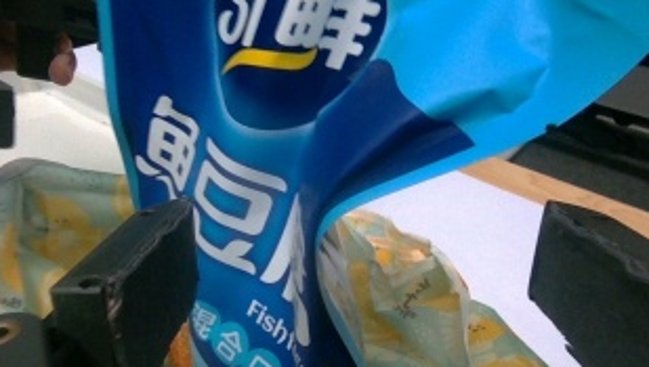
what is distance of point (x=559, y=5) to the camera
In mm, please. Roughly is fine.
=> Maybe 89 millimeters.
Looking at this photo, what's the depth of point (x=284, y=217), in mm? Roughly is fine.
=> I'd say 143 millimeters.
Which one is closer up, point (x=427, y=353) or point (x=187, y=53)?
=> Point (x=187, y=53) sits closer.
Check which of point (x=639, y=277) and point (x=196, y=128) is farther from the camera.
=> That would be point (x=196, y=128).
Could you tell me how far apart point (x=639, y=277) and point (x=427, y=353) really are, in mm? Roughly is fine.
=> Roughly 153 millimeters in a straight line.
